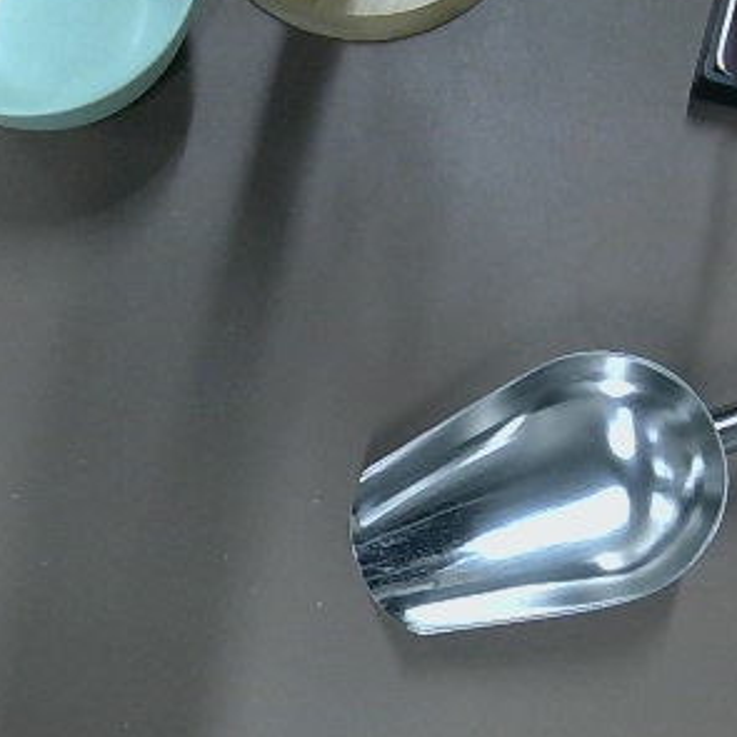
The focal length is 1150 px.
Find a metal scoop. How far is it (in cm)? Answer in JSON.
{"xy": [565, 493], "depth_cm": 45.9}
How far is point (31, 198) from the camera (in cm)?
48.9
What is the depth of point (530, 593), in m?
0.458
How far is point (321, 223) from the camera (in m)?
0.489
